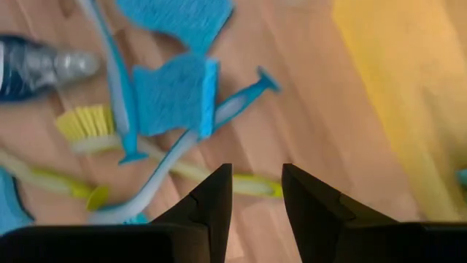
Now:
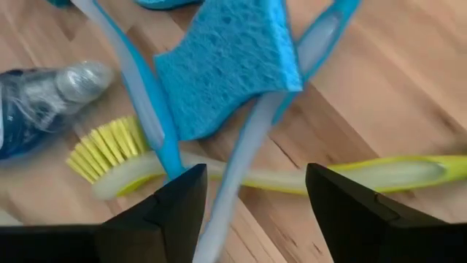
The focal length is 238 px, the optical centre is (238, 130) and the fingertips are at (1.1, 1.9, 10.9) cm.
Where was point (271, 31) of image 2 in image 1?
[201, 103]
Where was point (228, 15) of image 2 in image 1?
[183, 78]
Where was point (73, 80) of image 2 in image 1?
[68, 66]
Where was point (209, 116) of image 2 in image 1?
[160, 127]
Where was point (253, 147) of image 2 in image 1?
[182, 150]
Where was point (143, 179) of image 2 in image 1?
[107, 148]
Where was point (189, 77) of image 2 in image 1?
[153, 97]
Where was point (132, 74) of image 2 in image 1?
[114, 75]
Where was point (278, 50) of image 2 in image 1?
[202, 114]
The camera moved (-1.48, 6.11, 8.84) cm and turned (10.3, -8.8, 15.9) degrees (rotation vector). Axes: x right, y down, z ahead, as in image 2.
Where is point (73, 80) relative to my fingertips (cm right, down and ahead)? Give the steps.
In image 1: (68, 66)
Lens distortion: small
Without the rotation = (68, 66) rotated by (-10.3, 8.8, -15.9) degrees = (116, 152)
Parallax in y = 152 - 80 = 72 px
Pixels from centre = 152 - 130 = 22 px
Depth = (focal length * move down - pixels from centre * move ahead) / parallax = (238 * 6.11 - 22 * 8.84) / 72 = (1454.18 - 194.48) / 72 = 1259.7 / 72 = 17.5 cm
Right of the camera: about -12.3 cm
Down from the camera: about -3.7 cm
Offset = (right, down, depth) - fingertips = (-12.3, -3.7, 17.5) - (1.1, 1.9, 10.9) = (-13.4, -5.6, 6.6) cm
Between the fingers? no
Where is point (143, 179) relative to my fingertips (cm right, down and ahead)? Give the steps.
In image 1: (107, 148)
Lens distortion: small
Without the rotation = (107, 148) rotated by (-10.3, 8.8, -15.9) degrees = (162, 219)
Parallax in y = 219 - 179 = 40 px
Pixels from centre = 219 - 130 = 89 px
Depth = (focal length * move down - pixels from centre * move ahead) / parallax = (238 * 6.11 - 89 * 8.84) / 40 = (1454.18 - 786.76) / 40 = 667.42 / 40 = 16.7 cm
Right of the camera = (x - centre x) * depth / focal length = (143 - 238) * 16.7 / 238 = -6.7 cm
Down from the camera = (y - centre y) * depth / focal length = (179 - 130) * 16.7 / 238 = 3.4 cm
Offset = (right, down, depth) - fingertips = (-6.7, 3.4, 16.7) - (1.1, 1.9, 10.9) = (-7.8, 1.5, 5.8) cm
Between the fingers? no
